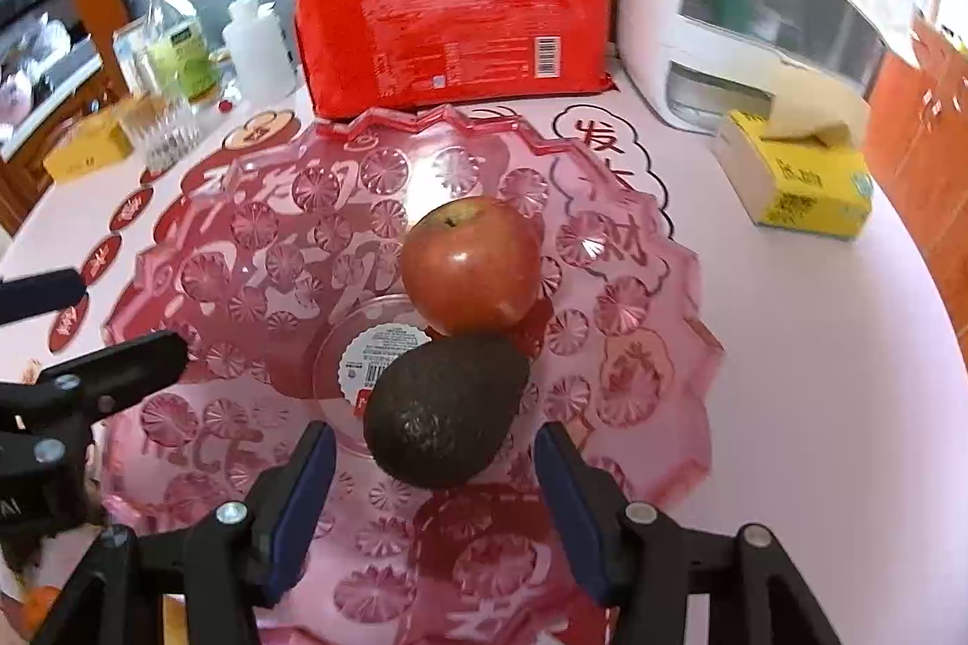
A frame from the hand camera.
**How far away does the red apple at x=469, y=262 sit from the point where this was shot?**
approx. 18 centimetres

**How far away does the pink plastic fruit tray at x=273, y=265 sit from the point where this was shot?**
approx. 24 centimetres

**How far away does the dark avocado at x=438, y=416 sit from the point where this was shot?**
approx. 15 centimetres

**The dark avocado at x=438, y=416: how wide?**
approx. 5 centimetres

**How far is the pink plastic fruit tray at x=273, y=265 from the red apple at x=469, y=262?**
approx. 13 centimetres

